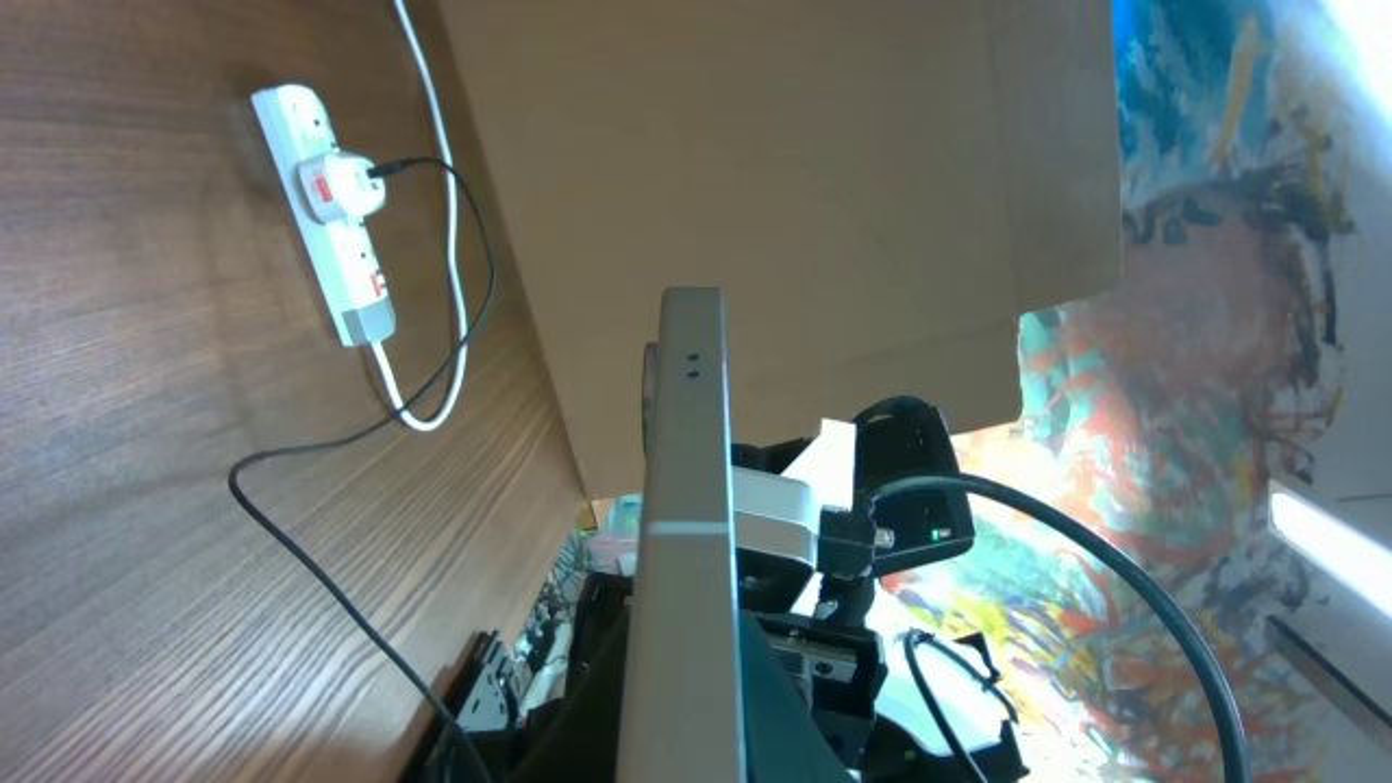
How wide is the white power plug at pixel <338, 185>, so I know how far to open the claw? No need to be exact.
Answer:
The white power plug at pixel <338, 185> has a width of 5 centimetres.
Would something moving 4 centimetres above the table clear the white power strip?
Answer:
yes
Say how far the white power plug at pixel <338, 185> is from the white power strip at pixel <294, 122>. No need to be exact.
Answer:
The real-world distance between the white power plug at pixel <338, 185> and the white power strip at pixel <294, 122> is approximately 6 centimetres.
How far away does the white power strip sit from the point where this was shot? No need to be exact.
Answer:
As far as I can tell, the white power strip is 53 centimetres from the camera.
